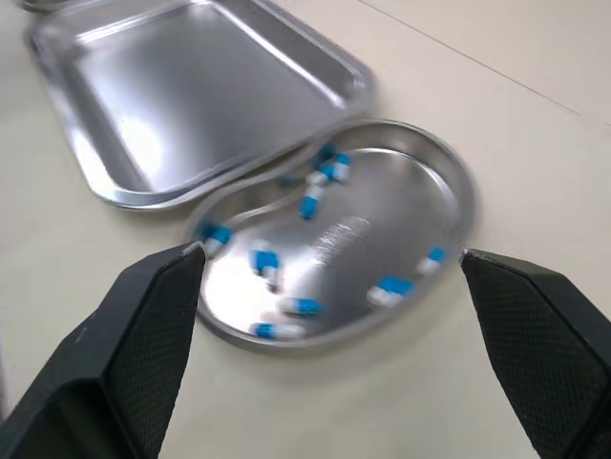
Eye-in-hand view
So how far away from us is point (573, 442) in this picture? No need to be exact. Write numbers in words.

Six centimetres

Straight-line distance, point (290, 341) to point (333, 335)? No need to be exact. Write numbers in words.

Two centimetres

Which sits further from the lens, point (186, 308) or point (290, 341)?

Point (290, 341)

